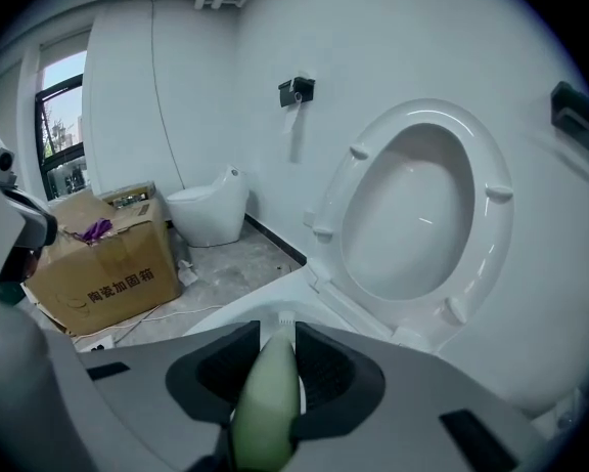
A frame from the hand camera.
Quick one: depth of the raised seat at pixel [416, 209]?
25.9 cm
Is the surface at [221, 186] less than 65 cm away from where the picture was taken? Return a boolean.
false
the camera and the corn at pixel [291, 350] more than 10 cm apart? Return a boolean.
The camera can't see the corn from here.
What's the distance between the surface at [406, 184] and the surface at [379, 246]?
13.6 cm
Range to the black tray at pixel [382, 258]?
The camera can't see the black tray from here.
